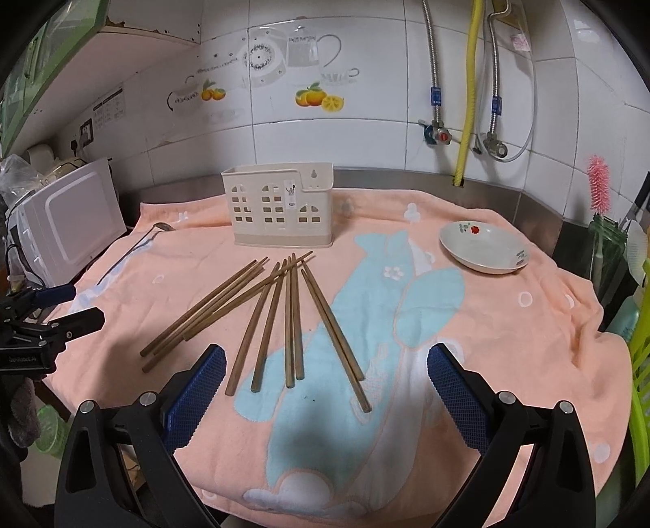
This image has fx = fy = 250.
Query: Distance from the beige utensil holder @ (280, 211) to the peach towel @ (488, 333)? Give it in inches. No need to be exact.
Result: 14 in
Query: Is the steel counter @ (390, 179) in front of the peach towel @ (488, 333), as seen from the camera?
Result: No
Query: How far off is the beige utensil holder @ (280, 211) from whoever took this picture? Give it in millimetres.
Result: 415 mm
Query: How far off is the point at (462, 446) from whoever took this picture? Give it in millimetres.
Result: 158 mm
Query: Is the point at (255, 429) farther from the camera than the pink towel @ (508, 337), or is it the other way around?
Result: The pink towel @ (508, 337)
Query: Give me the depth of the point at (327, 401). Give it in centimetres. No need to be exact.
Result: 21 cm
